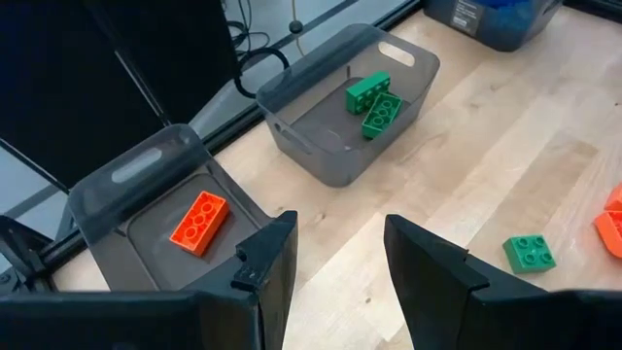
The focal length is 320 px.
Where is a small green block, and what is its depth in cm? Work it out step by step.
Pixel: (530, 257)
Opposite edges: (509, 262), (547, 246)
Size in pixels = sqrt((547 - 509)^2 + (262 - 246)^2) = 41 px
Physical size ≈ 3.7 cm
Distance from the camera = focal length * physical size / size in pixels = 320 * 3.7 / 41 = 28.9 cm
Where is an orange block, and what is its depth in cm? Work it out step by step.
Pixel: (195, 231)
Opposite edges: (184, 248), (218, 197)
Size in pixels = sqrt((218 - 184)^2 + (248 - 197)^2) = 61 px
Physical size ≈ 6.3 cm
Distance from the camera = focal length * physical size / size in pixels = 320 * 6.3 / 61 = 33.0 cm
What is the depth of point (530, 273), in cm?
30.7
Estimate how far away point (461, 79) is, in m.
0.459
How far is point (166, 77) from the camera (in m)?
1.333
